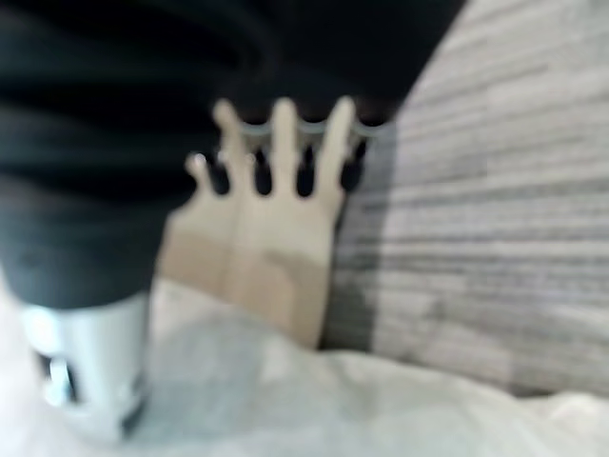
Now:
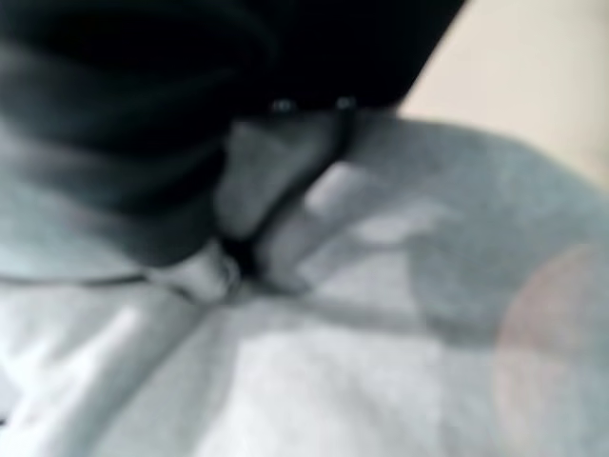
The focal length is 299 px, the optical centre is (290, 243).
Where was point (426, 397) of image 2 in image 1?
out of view
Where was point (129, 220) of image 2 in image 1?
moved
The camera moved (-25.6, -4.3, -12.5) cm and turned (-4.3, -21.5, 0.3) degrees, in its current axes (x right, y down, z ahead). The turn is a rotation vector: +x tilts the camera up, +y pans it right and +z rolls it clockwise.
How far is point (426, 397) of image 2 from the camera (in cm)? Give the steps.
In image 1: out of view, so can't triangulate
Estimated depth ~ 6.1 cm
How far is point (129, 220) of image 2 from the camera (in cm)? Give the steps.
In image 1: it moved, so can't triangulate
Estimated depth ~ 6.4 cm
